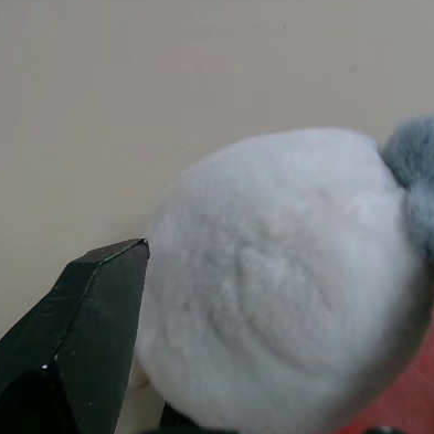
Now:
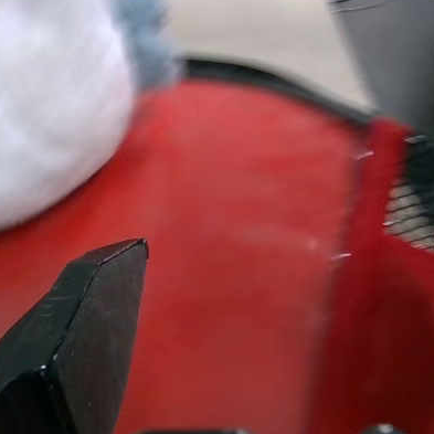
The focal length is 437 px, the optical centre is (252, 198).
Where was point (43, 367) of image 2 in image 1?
on the gripper
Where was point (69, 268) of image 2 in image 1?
on the gripper
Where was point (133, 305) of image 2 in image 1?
on the gripper
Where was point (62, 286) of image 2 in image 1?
on the gripper
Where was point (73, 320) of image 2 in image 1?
on the gripper
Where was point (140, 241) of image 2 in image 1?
on the gripper
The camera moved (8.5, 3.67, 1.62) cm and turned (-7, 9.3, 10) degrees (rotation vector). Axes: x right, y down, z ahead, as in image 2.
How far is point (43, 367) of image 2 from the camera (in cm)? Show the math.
In image 1: it moves with the camera, so can't triangulate
Depth ≈ 5.8 cm
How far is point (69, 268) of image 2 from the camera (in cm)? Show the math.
In image 1: it moves with the camera, so can't triangulate
Depth ≈ 7.8 cm
